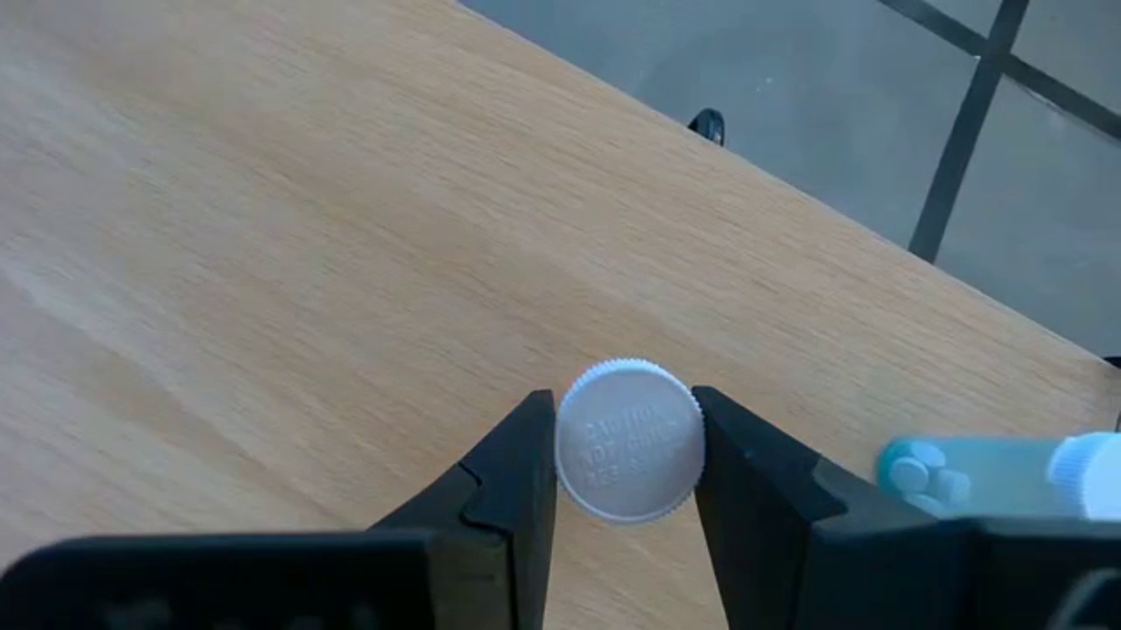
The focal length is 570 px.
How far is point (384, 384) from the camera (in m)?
0.15
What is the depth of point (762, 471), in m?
0.07
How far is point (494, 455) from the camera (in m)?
0.08
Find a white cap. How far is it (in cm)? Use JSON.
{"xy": [627, 413], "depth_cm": 9.6}
